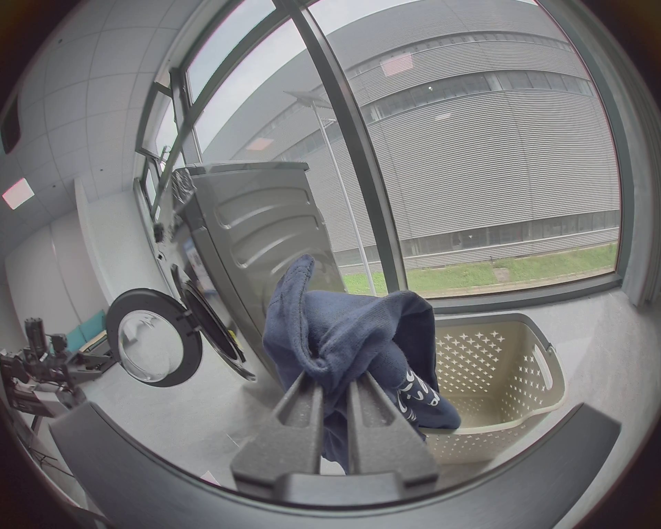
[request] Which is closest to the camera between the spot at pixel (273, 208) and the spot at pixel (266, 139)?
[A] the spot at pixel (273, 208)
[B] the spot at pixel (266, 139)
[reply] [A]
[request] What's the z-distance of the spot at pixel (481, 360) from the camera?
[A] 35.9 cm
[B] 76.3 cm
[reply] [A]
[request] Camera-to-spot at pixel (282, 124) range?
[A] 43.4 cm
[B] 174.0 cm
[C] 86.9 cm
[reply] [C]
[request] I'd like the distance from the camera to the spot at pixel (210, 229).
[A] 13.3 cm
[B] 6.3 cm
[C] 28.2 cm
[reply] [C]
